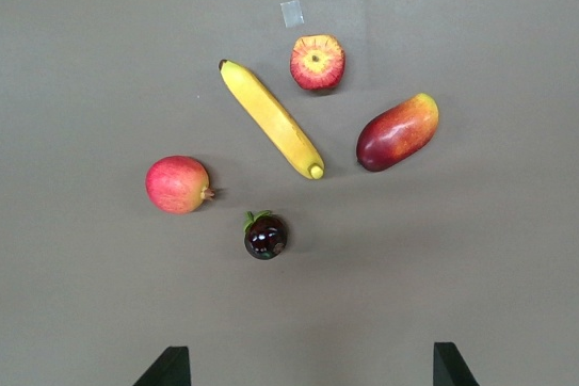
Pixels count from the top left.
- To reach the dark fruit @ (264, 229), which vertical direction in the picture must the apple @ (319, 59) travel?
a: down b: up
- a: down
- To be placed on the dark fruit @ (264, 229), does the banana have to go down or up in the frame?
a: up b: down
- b: down
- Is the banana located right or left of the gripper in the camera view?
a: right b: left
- b: left
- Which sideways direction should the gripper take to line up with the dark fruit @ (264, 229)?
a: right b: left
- b: left
